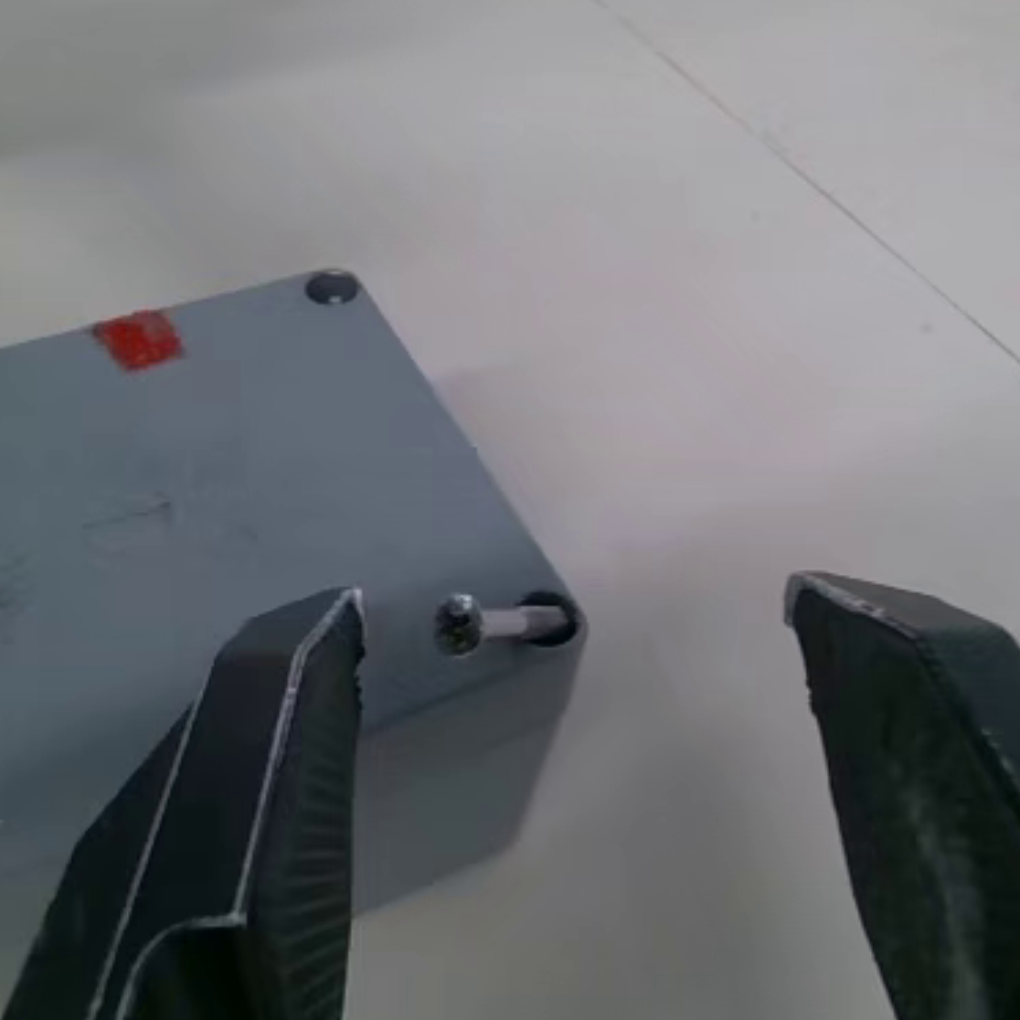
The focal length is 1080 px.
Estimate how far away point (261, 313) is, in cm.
14.7
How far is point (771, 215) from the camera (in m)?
0.265
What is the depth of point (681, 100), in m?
0.292
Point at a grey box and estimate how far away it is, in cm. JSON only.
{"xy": [47, 522], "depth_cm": 12.3}
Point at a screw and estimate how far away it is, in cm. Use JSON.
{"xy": [541, 621], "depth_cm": 11.7}
